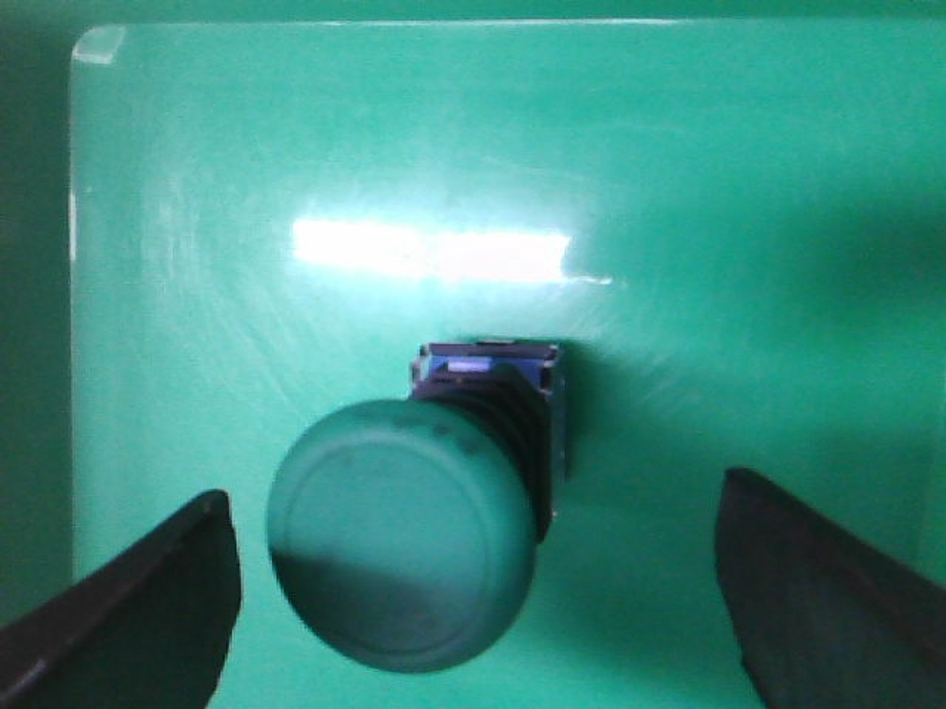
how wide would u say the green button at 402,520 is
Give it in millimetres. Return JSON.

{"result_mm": 36}

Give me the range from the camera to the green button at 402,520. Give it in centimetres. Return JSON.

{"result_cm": 9.3}

